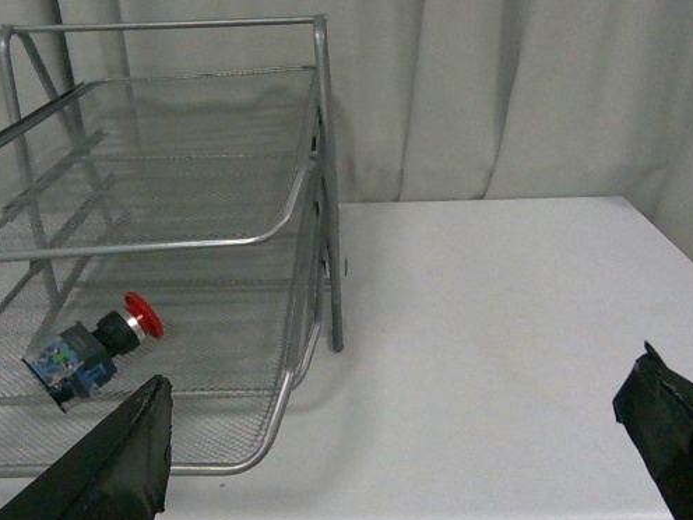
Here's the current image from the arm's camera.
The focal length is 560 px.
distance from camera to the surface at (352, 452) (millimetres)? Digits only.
412
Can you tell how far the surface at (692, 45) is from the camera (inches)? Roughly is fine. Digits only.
25
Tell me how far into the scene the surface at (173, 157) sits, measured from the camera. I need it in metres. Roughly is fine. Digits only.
0.66
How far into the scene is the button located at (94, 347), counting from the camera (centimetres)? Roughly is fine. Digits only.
34
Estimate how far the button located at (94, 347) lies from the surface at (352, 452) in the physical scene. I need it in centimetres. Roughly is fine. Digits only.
20
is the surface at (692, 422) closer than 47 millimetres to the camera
no
